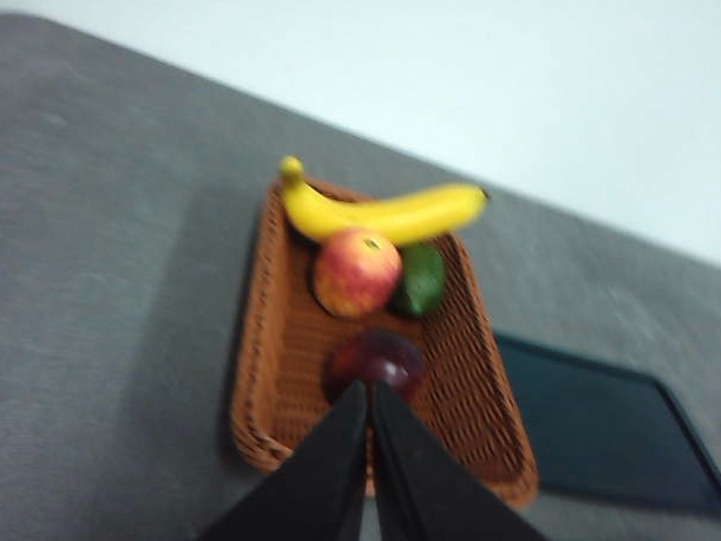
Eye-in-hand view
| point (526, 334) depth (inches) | 22.1 |
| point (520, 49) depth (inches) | 27.6 |
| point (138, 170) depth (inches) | 19.6 |
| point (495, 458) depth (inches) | 14.1 |
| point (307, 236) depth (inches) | 18.1 |
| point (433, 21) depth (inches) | 26.4 |
